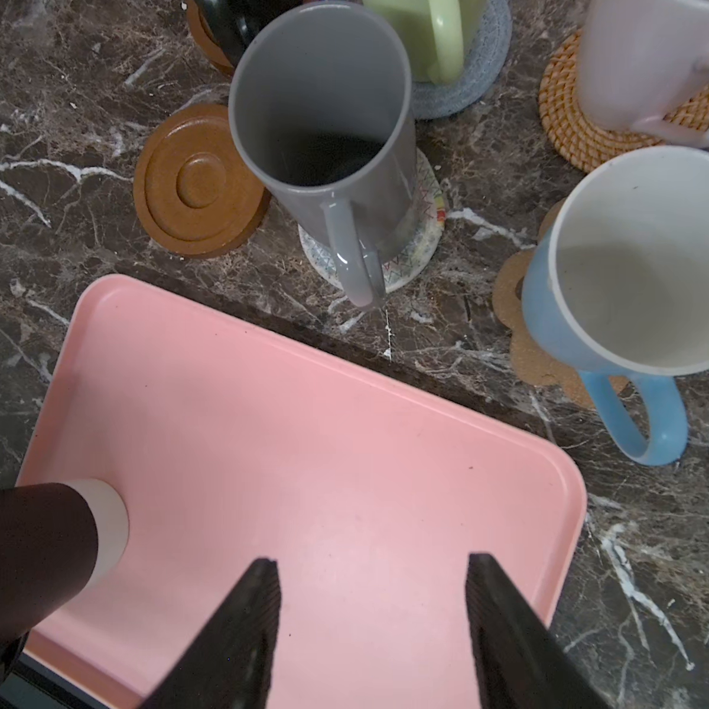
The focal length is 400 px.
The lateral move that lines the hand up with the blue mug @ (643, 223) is 13 cm to the right.
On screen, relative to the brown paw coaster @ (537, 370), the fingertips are lower.
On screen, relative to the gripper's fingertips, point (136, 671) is lower.
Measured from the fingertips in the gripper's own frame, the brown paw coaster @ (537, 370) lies 10 cm to the right, 4 cm down and 16 cm forward.
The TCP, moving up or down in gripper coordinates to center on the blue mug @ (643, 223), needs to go 5 cm up.
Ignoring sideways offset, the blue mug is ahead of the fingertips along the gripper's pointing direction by 14 cm.
